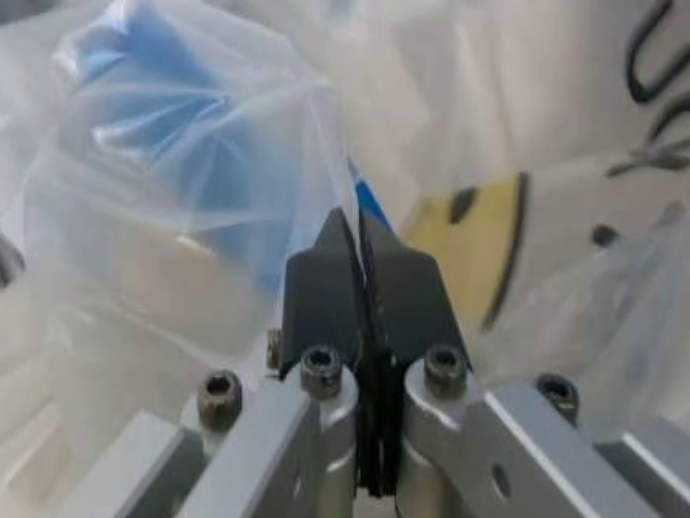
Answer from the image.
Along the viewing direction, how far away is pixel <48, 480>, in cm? 29.6
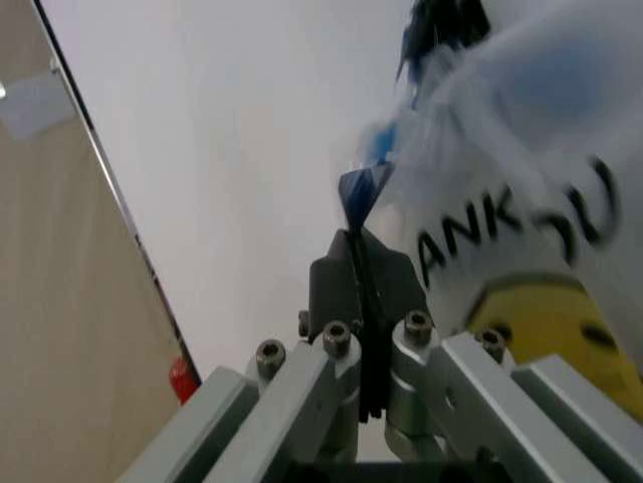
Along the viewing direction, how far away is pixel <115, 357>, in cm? 173.4
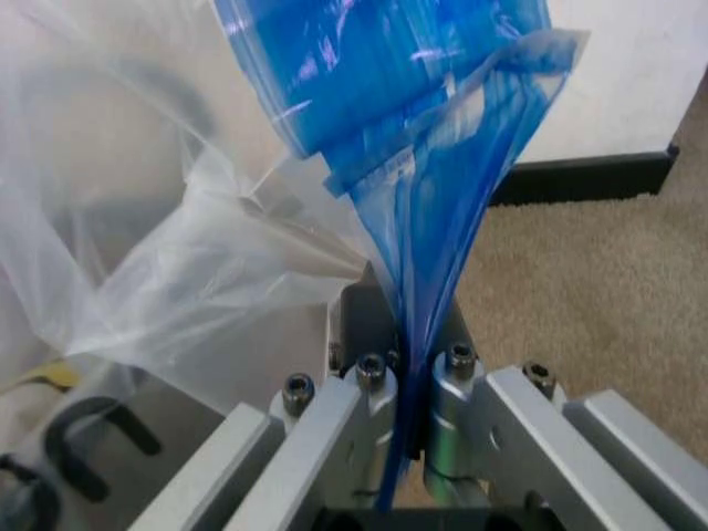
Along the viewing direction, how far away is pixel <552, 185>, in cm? 46.9
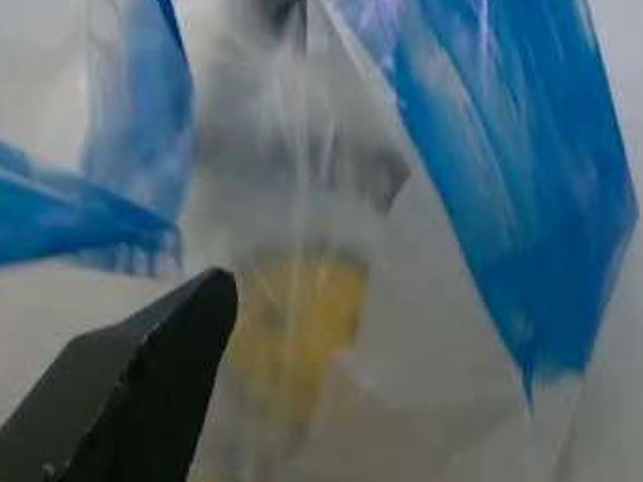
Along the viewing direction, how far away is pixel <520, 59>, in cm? 13.0
